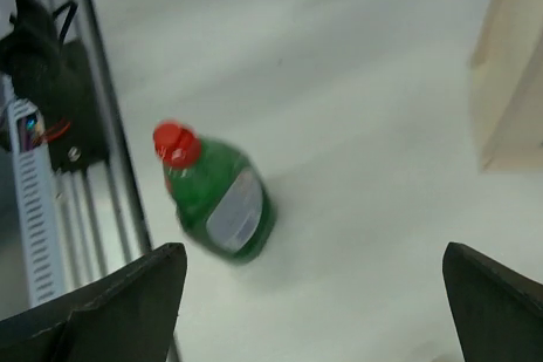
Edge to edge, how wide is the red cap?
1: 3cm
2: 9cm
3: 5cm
1
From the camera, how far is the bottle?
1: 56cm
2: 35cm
2
